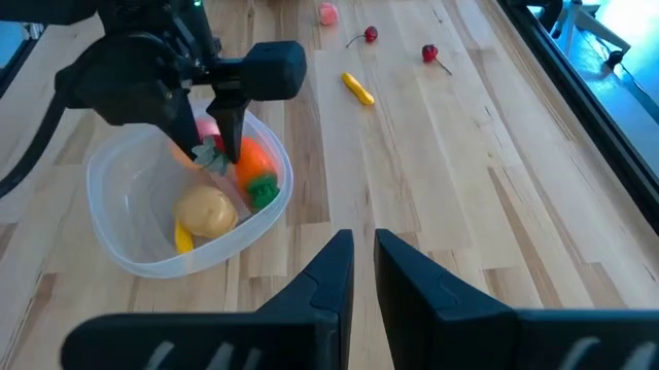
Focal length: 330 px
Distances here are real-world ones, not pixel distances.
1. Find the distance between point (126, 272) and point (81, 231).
around 2.8 inches
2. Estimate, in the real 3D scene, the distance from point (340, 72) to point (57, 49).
around 16.3 inches
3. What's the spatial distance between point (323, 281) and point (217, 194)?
around 10.3 inches
